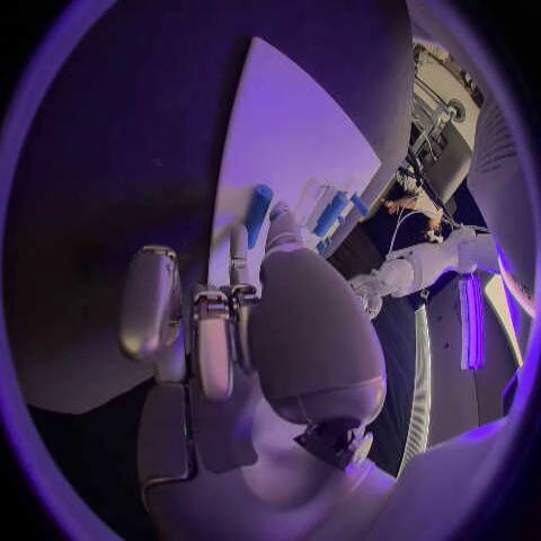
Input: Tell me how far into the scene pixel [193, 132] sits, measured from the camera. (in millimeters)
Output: Its depth is about 61 millimeters.
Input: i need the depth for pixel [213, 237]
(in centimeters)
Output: That's 12.2 centimeters.
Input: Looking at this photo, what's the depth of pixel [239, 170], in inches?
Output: Approximately 3.7 inches.
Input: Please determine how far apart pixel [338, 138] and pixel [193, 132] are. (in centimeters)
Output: Close to 14.1 centimeters.
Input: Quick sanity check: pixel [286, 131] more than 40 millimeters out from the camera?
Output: yes
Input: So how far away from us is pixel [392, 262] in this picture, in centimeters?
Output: About 34.9 centimeters.
